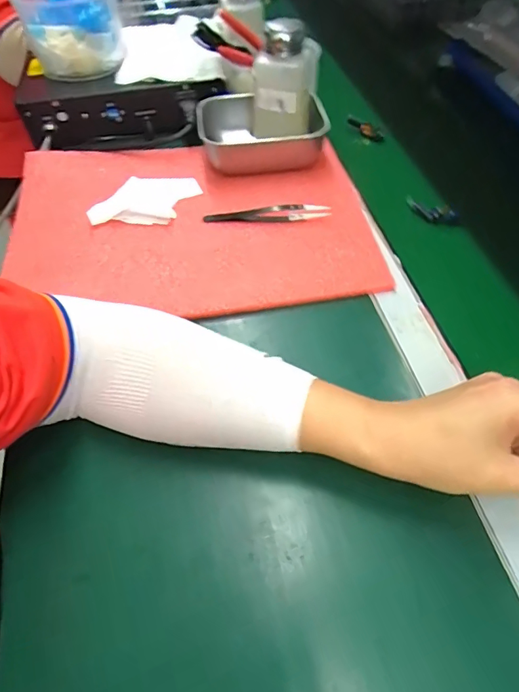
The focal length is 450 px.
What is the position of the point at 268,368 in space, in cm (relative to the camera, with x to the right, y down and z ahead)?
(0.6, 1.4, 29.0)

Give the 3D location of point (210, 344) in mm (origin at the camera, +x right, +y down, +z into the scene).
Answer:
(-32, -1, 298)

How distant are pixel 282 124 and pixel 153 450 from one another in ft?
1.173

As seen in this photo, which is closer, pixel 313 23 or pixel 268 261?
pixel 268 261

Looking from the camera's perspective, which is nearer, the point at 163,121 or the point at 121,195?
the point at 121,195

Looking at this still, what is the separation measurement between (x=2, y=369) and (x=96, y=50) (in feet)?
1.422

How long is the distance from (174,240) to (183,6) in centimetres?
62.0

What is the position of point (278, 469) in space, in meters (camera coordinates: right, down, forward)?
(0.013, 0.080, 0.299)

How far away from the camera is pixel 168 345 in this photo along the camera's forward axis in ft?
0.964

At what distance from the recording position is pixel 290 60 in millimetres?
433

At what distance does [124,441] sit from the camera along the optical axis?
30.9 cm

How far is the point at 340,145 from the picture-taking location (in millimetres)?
570

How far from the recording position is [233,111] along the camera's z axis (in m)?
0.530

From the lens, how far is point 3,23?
0.651 meters

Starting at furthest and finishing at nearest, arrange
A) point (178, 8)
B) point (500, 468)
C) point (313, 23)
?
1. point (313, 23)
2. point (178, 8)
3. point (500, 468)

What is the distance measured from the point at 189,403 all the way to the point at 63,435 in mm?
97

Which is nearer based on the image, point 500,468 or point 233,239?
point 500,468

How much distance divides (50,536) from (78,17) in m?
0.519

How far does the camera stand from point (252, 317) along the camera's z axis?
38.7cm

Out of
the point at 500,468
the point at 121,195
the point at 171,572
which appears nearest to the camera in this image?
the point at 500,468

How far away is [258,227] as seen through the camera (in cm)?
43.9

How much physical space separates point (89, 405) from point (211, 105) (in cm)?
38.4

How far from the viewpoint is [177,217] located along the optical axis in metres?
0.451
